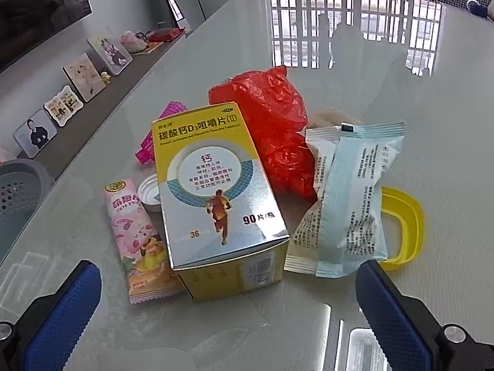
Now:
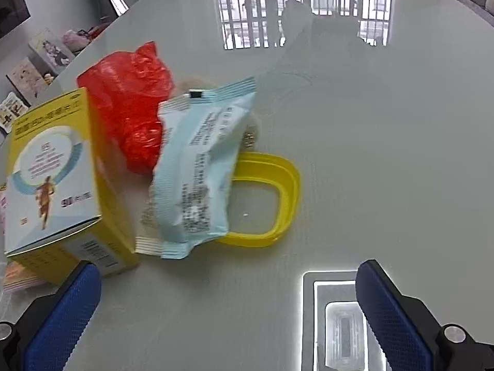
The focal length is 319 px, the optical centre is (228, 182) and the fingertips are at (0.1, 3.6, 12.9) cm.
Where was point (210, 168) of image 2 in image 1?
[372, 200]
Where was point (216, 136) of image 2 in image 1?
[379, 172]
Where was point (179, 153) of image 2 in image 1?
[348, 183]
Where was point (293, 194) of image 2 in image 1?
[416, 227]
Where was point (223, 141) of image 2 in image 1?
[382, 176]
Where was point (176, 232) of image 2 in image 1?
[337, 254]
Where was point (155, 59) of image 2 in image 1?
[288, 84]
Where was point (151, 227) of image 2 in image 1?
[306, 247]
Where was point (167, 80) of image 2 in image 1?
[300, 106]
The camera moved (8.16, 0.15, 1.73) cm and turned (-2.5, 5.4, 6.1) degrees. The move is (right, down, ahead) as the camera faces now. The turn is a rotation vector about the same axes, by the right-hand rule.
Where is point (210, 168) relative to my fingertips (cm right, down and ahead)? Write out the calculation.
Match in image 1: (372, 200)
Lens distortion: too large to triangulate
Depth by eye ≈ 17.1 cm
Right of the camera = (x − centre x) × depth ÷ focal length = (210 − 228) × 17.1 ÷ 319 = -1.0 cm
Down from the camera = (y − centre y) × depth ÷ focal length = (168 − 182) × 17.1 ÷ 319 = -0.8 cm
From the fingertips = (right, down, depth) − fingertips = (-1.0, -0.8, 17.1) − (0.1, 3.6, 12.9) = (-1.1, -4.4, 4.2) cm
Between the fingers? no
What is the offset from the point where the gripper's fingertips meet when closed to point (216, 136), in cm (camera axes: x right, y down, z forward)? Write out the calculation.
Match in image 1: (379, 172)
Lens distortion: too large to triangulate
Depth by eye ≈ 17.3 cm
Right of the camera = (x − centre x) × depth ÷ focal length = (216 − 228) × 17.3 ÷ 319 = -0.7 cm
Down from the camera = (y − centre y) × depth ÷ focal length = (136 − 182) × 17.3 ÷ 319 = -2.5 cm
From the fingertips = (right, down, depth) − fingertips = (-0.7, -2.5, 17.3) − (0.1, 3.6, 12.9) = (-0.8, -6.1, 4.4) cm
Between the fingers? no
